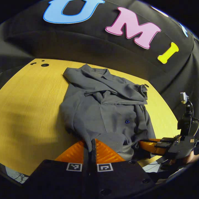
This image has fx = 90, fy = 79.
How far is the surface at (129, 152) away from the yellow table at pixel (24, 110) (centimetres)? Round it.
35 cm
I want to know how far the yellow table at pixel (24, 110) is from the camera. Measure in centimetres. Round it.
Depth: 20 cm.
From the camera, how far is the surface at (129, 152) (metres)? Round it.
0.20 m, roughly.
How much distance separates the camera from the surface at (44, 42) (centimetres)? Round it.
Close to 37 cm.
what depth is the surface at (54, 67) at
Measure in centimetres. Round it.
The camera is 45 cm from the surface at (54, 67).
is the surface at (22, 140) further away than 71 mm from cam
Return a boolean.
true
